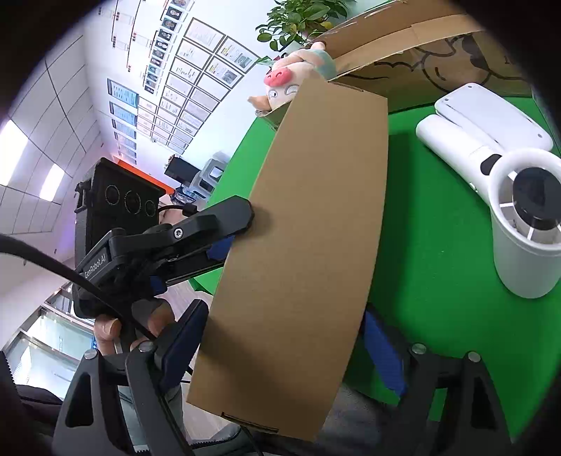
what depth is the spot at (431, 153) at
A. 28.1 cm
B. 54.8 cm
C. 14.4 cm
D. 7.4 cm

C

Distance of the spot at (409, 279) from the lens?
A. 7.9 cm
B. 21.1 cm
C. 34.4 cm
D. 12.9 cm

D

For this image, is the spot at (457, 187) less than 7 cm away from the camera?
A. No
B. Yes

A

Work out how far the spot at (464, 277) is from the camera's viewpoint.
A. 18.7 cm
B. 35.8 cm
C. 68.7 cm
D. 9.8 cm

D

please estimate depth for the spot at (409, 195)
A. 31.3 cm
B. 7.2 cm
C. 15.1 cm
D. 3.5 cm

C

